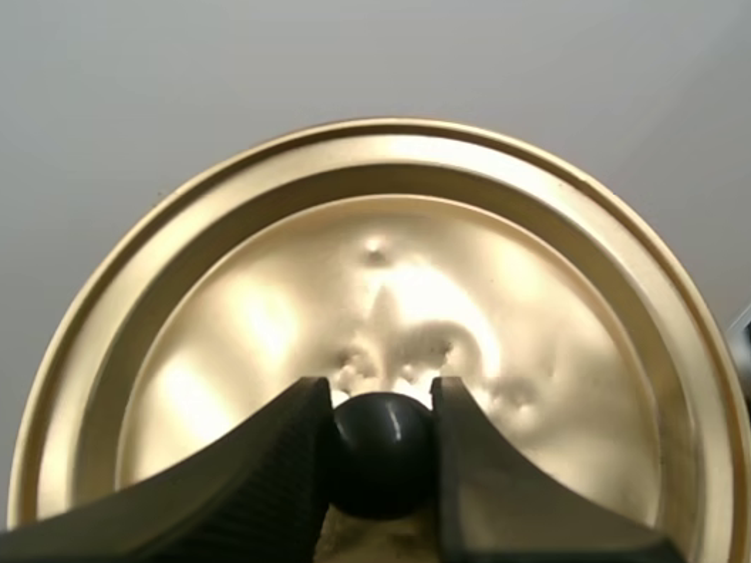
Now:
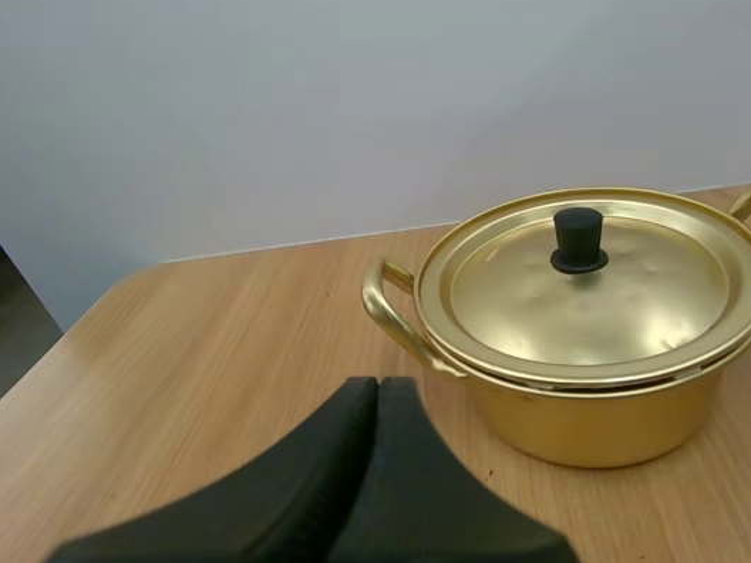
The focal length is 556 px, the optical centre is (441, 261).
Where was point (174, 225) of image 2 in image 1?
out of view
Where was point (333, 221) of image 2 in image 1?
out of view
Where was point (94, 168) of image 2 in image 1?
out of view
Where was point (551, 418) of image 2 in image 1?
out of view
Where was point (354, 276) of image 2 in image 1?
out of view
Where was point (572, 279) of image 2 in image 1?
out of view
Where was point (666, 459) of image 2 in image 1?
out of view
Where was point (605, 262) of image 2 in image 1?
out of view
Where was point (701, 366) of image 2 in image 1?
out of view
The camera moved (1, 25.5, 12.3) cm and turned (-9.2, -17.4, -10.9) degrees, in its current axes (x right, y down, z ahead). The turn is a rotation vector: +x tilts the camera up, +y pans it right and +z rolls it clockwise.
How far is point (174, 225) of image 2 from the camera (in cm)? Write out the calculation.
Match in image 1: out of view, so can't triangulate
Depth by eye ≈ 51.6 cm
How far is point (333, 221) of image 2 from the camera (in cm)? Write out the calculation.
Match in image 1: out of view, so can't triangulate
Depth by eye ≈ 50.7 cm
